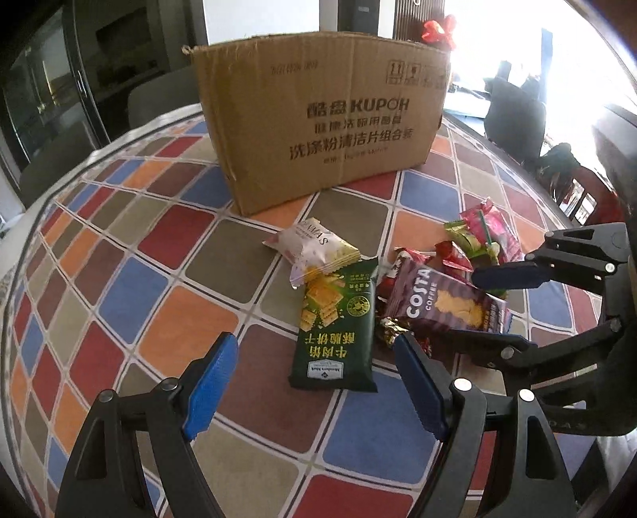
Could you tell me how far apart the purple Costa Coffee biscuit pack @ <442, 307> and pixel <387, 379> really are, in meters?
About 0.057 metres.
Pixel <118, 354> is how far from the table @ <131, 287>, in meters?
About 0.063 metres.
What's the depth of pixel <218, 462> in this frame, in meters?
About 0.109 metres.
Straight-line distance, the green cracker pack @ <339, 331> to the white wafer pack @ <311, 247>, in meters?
About 0.055 metres.
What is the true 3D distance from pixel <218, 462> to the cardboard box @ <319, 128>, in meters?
About 0.245 metres.
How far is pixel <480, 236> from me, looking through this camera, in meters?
About 0.180 metres.
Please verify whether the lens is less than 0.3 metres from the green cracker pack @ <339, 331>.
Yes.
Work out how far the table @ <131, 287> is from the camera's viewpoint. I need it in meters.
About 0.176 metres.
